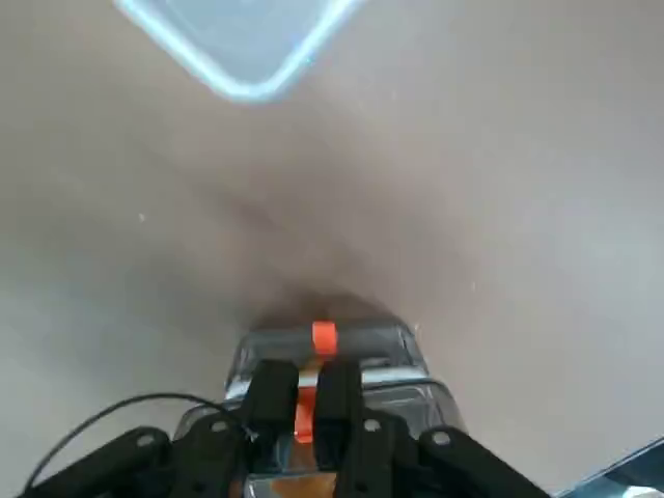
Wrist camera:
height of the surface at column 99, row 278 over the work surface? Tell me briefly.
Measured up from the work surface, the surface at column 99, row 278 is at 0.0 centimeters.

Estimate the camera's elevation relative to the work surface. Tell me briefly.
The lens's height over the work surface is 24.0 centimeters.

